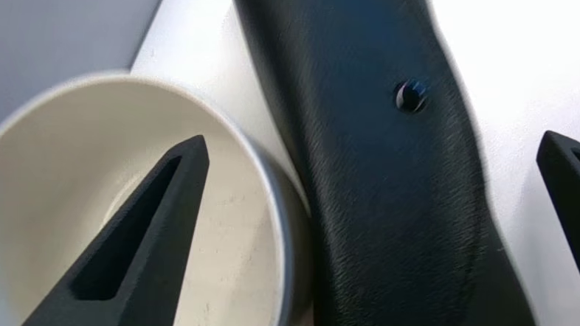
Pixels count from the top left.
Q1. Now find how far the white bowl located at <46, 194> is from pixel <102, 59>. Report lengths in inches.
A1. approx. 2.6 inches

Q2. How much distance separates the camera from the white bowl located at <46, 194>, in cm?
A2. approx. 18.1 centimeters

